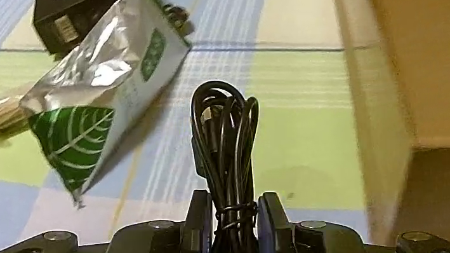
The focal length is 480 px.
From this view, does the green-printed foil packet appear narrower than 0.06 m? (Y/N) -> N.
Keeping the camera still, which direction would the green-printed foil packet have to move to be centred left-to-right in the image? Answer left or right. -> Right.
